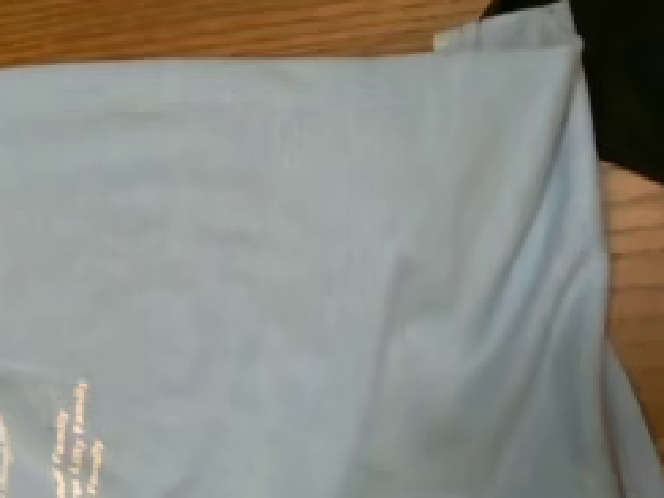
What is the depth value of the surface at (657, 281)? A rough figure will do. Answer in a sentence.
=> The surface at (657, 281) sits 30 centimeters from the camera.
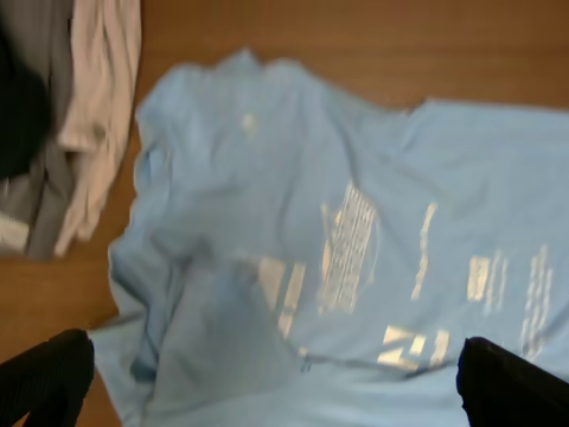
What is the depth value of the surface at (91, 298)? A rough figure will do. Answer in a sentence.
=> The surface at (91, 298) sits 37 centimeters from the camera.
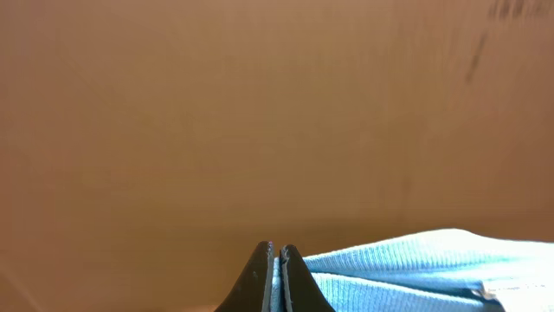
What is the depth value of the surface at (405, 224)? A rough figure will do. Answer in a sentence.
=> The surface at (405, 224) sits 67 centimeters from the camera.
